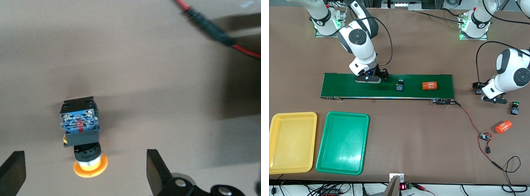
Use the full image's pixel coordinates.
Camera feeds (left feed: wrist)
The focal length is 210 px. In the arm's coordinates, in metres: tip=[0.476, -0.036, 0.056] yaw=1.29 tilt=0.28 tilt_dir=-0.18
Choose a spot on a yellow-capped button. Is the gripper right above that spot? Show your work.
Yellow-capped button: pixel (81, 130)
Going straight down, the gripper lands at: (88, 125)
Gap right in the picture ≈ -0.007 m
Gap up in the picture ≈ -0.005 m
Picture right, in the arm's axes = (cos(yaw), sin(yaw)) = (cos(1.29), sin(1.29)) = (0.277, 0.961)
Picture up, in the arm's axes = (-sin(yaw), cos(yaw)) = (-0.961, 0.277)
Move = gap right × picture right + gap up × picture up = -0.007 × (0.277, 0.961) + (-0.005) × (-0.961, 0.277) = (0.003, -0.008) m
Goal = tip + move = (0.476, -0.036) + (0.003, -0.008) = (0.479, -0.044) m
Distance to move = √(0.003² + (-0.008)²) = 0.009 m
Lined up (within 0.02 m)? 0.009 < 0.02, so yes
